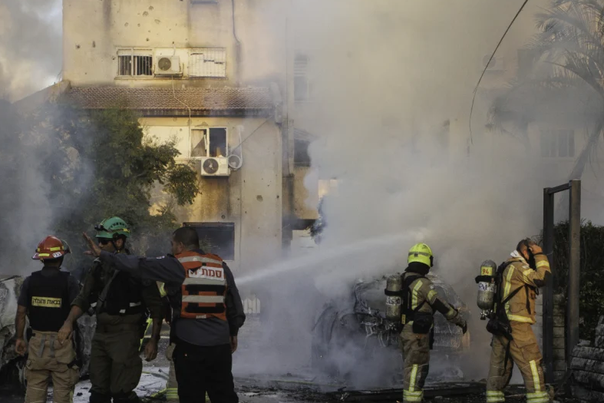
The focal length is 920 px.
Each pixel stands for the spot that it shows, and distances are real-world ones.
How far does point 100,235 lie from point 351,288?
557 cm

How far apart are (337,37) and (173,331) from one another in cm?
1592

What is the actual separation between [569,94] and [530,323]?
5.87 metres

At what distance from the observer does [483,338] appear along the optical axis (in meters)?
14.8

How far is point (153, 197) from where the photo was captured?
2758 centimetres

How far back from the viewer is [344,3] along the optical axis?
21.0m

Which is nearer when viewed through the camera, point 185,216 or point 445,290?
point 445,290

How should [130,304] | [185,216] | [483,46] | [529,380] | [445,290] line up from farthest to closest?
[185,216] → [483,46] → [445,290] → [529,380] → [130,304]

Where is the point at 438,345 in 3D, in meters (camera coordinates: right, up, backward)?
(1.73, -1.82, -11.77)

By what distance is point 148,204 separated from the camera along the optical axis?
25049mm

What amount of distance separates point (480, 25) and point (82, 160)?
10.5 meters

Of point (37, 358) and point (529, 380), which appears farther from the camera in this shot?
point (529, 380)

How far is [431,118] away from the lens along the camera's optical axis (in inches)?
767

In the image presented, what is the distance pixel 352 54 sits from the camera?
21246 mm

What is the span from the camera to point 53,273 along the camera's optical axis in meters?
8.03

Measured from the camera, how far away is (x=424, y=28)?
19.5 m

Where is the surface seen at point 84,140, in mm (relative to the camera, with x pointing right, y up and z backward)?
(-5486, 1530, -22998)

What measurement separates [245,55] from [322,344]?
20.0 meters

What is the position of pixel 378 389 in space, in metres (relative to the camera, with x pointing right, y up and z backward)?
(0.92, -2.25, -11.13)

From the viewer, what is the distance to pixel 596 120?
535 inches

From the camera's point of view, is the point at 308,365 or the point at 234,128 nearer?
the point at 308,365

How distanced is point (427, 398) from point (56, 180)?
1346 cm

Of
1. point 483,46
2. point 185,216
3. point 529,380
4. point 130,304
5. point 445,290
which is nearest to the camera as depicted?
point 130,304
